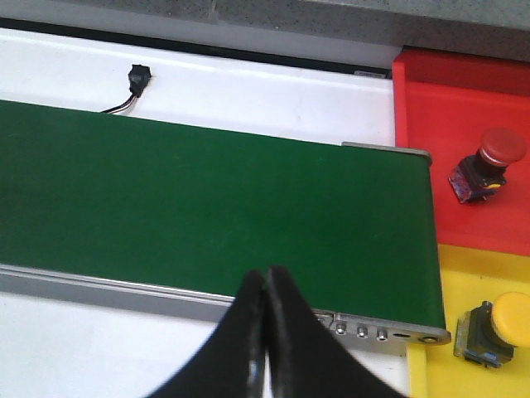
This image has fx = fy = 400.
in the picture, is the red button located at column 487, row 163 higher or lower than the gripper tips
The red button located at column 487, row 163 is higher in the picture.
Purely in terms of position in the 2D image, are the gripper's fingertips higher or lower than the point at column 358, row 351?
In the 2D image, the gripper's fingertips appear higher than the point at column 358, row 351.
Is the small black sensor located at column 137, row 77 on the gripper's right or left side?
Left, judging by the image.
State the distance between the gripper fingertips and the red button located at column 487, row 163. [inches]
Looks like 12.3 in.
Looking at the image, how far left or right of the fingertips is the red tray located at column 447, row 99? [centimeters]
Something like 21.6 cm right.
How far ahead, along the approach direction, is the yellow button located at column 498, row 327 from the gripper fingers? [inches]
Estimated 5.0 in.
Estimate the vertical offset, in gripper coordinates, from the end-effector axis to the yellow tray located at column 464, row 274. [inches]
You'd move 4.9 in down.
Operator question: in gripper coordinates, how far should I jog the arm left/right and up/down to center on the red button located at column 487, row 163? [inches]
You'd move 7.7 in right and 1.3 in down.
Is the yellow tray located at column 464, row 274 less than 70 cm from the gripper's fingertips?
yes
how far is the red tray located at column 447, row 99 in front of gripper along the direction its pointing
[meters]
Estimated 0.386 m.
